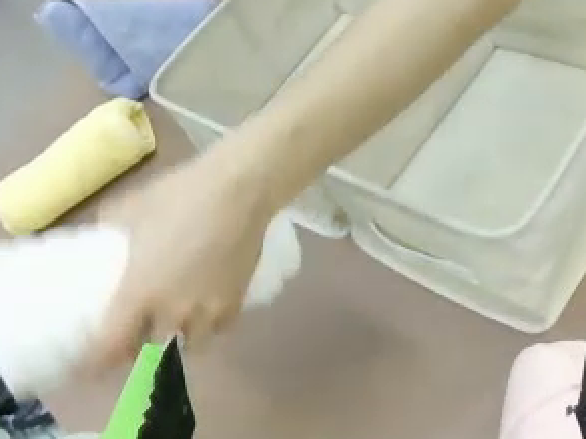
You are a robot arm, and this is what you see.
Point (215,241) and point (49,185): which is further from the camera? Point (49,185).
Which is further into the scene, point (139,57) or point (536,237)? Point (139,57).
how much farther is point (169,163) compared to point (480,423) 32.5 centimetres.
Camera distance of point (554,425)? 45.2 centimetres.
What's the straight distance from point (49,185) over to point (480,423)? 57.4 centimetres.
